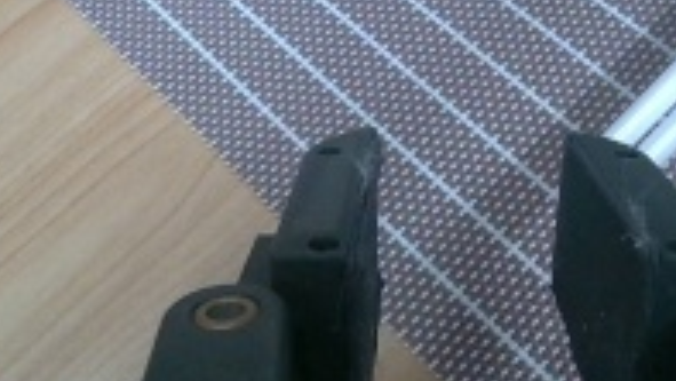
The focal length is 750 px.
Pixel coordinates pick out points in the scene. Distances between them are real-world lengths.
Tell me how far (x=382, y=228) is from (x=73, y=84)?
74mm

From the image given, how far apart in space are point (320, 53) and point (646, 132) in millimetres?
67

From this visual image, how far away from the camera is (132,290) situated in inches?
5.56

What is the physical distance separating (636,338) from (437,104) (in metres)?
0.077

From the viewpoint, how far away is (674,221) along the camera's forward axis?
0.077 m

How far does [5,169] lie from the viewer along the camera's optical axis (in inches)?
6.14

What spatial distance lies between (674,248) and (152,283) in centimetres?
9.6

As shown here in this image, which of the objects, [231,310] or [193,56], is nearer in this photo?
[231,310]

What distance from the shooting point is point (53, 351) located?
0.139 meters

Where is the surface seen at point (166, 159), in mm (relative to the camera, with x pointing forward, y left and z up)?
(150, 33, 6)

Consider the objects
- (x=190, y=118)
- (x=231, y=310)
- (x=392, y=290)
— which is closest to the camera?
(x=231, y=310)

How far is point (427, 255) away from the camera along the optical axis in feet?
0.438

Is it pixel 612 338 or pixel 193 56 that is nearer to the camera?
pixel 612 338

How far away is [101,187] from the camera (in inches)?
5.92

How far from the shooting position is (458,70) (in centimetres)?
14.6

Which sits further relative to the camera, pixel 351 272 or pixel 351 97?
pixel 351 97

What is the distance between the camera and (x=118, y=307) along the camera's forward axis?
0.460ft

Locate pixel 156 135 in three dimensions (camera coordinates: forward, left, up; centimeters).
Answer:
(15.3, 3.6, 1.1)

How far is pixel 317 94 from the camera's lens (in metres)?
0.150

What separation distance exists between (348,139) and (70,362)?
0.073 m

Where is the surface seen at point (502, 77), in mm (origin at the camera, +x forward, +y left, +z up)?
(144, -33, 22)

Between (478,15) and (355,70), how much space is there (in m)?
0.028

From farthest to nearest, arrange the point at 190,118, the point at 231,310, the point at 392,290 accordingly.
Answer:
the point at 190,118 > the point at 392,290 > the point at 231,310
